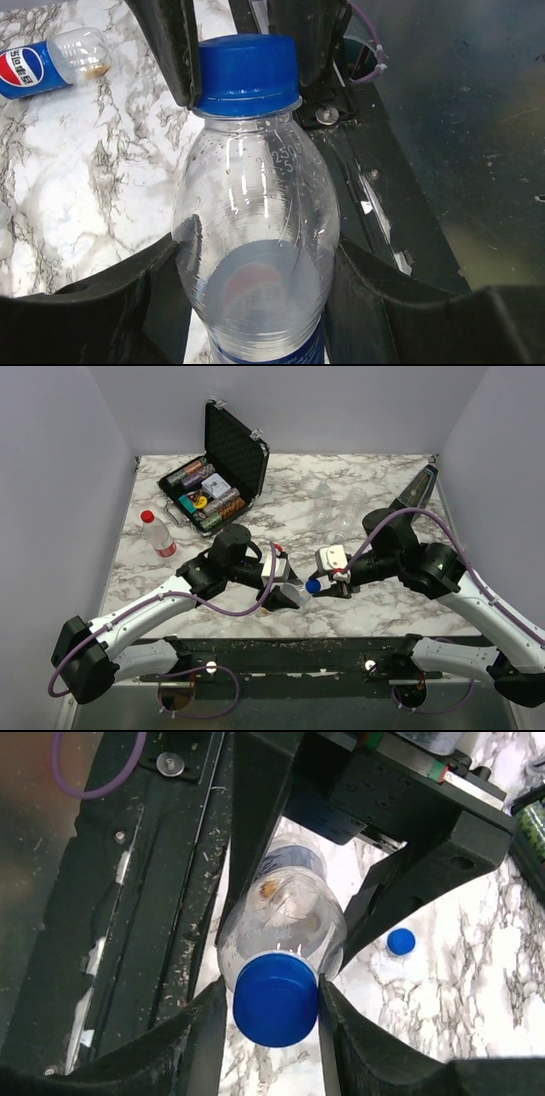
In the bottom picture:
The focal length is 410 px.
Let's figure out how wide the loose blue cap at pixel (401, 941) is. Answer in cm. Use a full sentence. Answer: The loose blue cap at pixel (401, 941) is approximately 3.3 cm in width.
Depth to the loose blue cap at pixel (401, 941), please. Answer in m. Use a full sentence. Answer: Seen from the camera, the loose blue cap at pixel (401, 941) lies at a depth of 0.459 m.
